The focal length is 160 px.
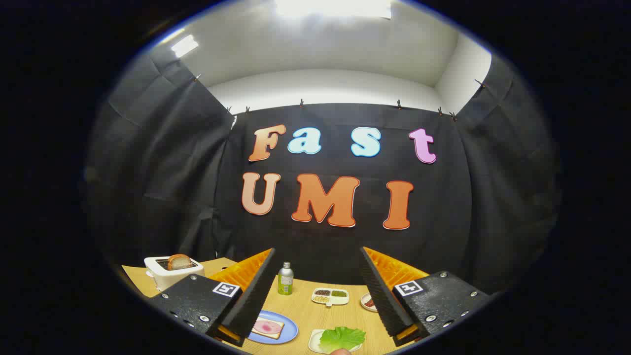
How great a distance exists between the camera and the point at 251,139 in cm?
123.4

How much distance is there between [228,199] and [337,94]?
5.208 feet

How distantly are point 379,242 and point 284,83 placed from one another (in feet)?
7.354

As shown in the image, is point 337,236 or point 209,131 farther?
point 209,131

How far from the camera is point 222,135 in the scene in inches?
49.64

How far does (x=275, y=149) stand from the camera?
3.712ft

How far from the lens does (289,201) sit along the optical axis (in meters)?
0.977

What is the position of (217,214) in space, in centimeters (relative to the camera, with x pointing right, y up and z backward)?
(-82.2, -27.7, -108.1)

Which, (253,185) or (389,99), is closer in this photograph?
(253,185)

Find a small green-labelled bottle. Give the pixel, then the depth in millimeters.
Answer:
[285,279], 532 millimeters

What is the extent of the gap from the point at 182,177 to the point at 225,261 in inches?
29.34

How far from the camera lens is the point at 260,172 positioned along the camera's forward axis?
1103mm

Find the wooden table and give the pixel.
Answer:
(305,306)

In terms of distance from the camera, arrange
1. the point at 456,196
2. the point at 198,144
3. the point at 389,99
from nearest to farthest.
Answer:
the point at 456,196 < the point at 198,144 < the point at 389,99

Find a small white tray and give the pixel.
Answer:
[314, 341]

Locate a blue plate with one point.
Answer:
[288, 331]

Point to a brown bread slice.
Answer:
(179, 262)

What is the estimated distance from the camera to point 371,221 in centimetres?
83.8

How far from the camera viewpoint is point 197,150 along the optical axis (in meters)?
1.003

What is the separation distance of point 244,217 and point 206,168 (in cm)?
59.5

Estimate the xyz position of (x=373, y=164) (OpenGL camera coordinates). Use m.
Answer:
(0.316, 0.130, -0.931)

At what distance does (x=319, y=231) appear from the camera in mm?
884
